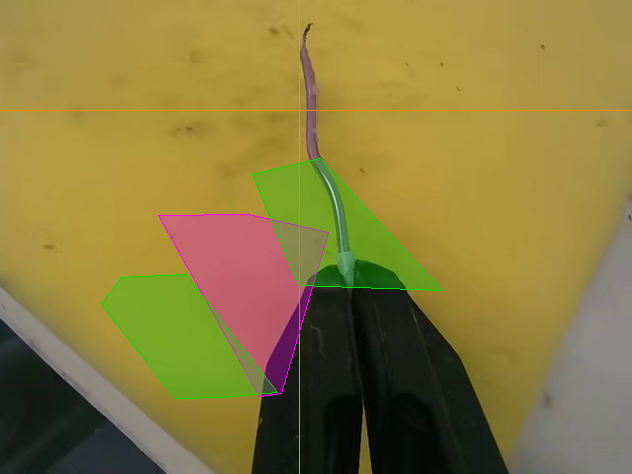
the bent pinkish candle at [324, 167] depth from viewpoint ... 12.5 cm
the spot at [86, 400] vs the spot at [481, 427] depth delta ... 6.2 cm
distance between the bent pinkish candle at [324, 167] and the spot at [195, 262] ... 5.1 cm
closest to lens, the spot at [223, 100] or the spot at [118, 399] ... The spot at [118, 399]
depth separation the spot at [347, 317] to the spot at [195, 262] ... 4.7 cm
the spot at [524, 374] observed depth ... 11.6 cm
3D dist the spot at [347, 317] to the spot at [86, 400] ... 9.7 cm
